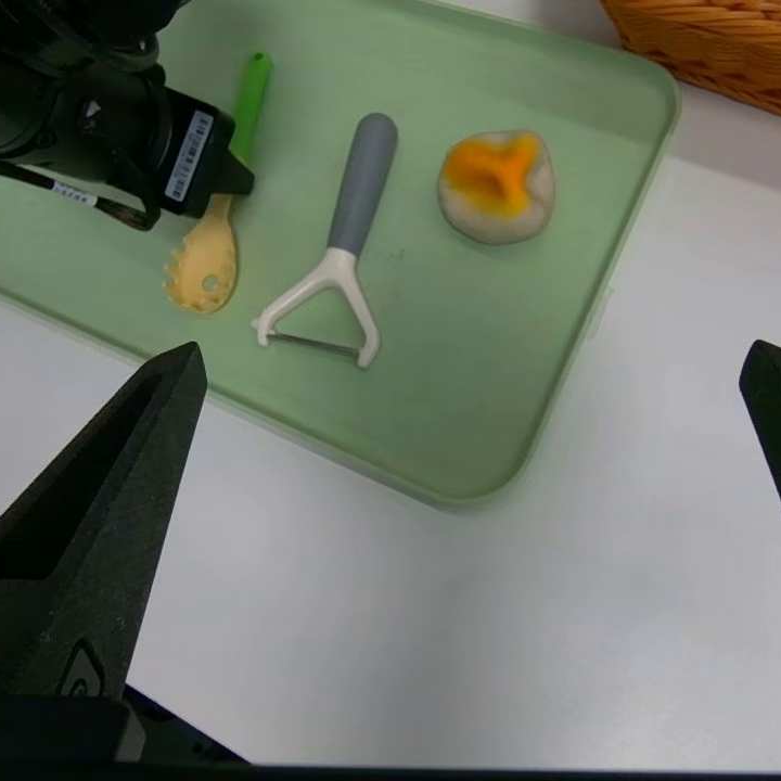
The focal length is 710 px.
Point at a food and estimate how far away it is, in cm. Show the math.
Position in the image: (498, 166)
Edges: (439, 192), (554, 184)
Size in the image = sqrt((554 - 439)^2 + (192 - 184)^2) = 115 px
Physical size: about 5.8 cm
Depth = focal length * physical size / size in the image = 710 * 5.8 / 115 = 35.8 cm
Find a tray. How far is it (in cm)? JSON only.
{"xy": [431, 421], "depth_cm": 35.5}
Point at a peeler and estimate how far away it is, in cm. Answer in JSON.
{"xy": [378, 137], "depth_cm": 38.5}
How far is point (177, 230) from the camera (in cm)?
41.3
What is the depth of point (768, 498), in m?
0.321
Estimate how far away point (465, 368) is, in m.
0.360
